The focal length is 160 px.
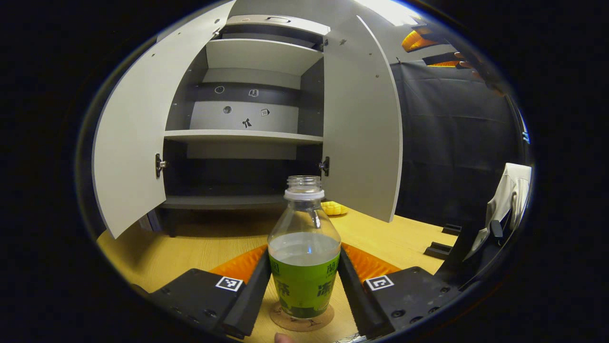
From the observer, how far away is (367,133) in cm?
30.2

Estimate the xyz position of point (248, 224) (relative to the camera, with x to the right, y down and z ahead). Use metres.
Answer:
(-0.194, 0.201, 0.479)

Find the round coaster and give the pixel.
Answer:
[301,324]

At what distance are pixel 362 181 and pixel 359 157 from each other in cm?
6.1

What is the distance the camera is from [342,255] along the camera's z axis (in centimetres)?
11.3

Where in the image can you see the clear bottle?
[303,248]

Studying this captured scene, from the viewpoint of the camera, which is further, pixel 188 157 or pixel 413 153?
pixel 413 153

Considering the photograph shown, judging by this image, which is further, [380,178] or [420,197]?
[420,197]

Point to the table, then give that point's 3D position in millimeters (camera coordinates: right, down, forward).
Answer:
(200, 248), at (-279, 228, 291)

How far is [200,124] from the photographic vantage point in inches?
20.65

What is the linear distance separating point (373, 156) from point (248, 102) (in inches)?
23.75

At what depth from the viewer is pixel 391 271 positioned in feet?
0.241

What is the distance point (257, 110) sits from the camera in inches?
24.53

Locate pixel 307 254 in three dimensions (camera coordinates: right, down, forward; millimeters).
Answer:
(2, 65, 94)

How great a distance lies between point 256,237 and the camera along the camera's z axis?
401mm

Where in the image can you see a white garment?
(506, 200)

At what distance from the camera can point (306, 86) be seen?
614 millimetres

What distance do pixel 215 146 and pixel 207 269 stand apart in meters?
0.511

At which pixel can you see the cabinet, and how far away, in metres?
[247,119], 0.612 metres

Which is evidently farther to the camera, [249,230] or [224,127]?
[224,127]

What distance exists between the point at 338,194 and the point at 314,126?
30.9cm

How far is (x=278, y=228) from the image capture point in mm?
113
